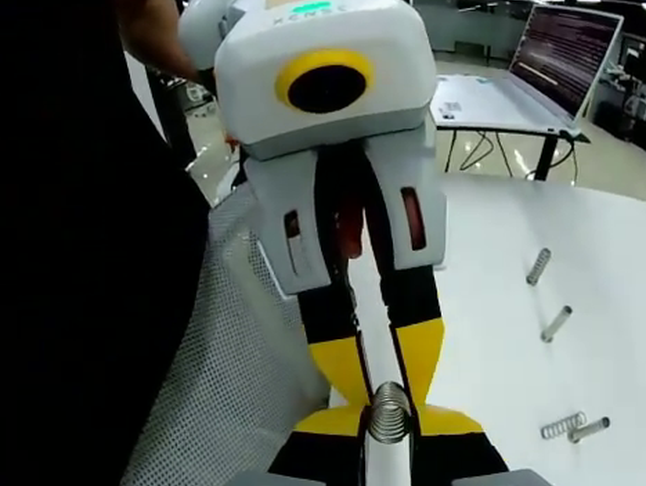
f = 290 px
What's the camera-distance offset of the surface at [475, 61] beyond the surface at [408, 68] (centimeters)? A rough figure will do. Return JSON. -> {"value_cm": 409}
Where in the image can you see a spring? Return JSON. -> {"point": [390, 413]}
